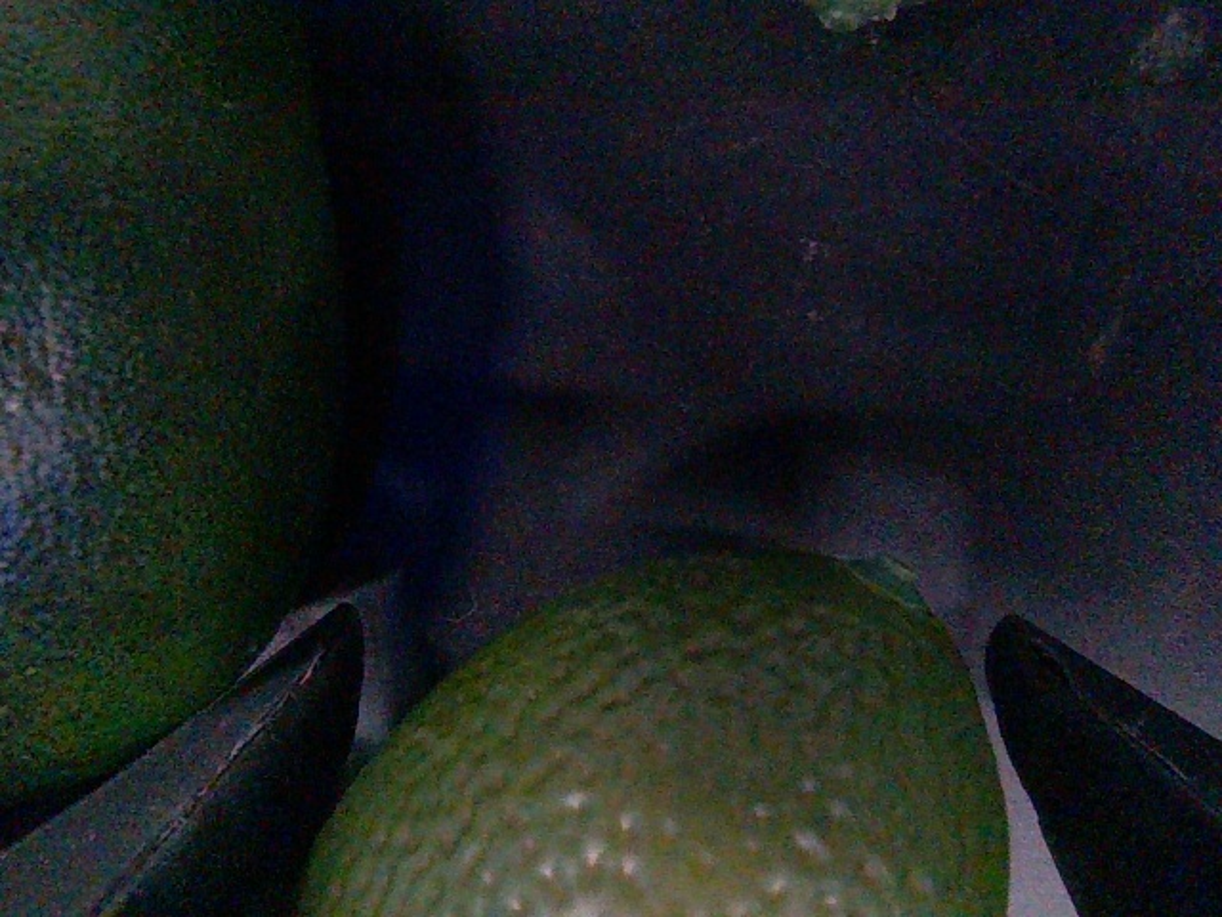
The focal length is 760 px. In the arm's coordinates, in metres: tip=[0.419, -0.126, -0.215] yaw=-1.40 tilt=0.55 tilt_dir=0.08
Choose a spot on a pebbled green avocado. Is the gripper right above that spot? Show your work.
Pebbled green avocado: at (669, 746)
Spot straight below the gripper: (671, 638)
Error right in the picture ≈ -0.006 m
Error up in the picture ≈ 0.000 m
Picture right, in the arm's axes = (cos(yaw), sin(yaw)) = (cos(-1.40), sin(-1.40)) = (0.170, -0.985)
Picture up, in the arm's axes = (-sin(yaw), cos(yaw)) = (0.985, 0.170)
Move = error right × picture right + error up × picture up = -0.006 × (0.170, -0.985) + 0.000 × (0.985, 0.170) = (-0.001, 0.006) m
New position = tip + move = (0.419, -0.126) + (-0.001, 0.006) = (0.418, -0.120) m
Length of the move = √((-0.001)² + 0.006²) = 0.006 m
Lined up (within 0.02 m)? 0.006 < 0.02, so yes
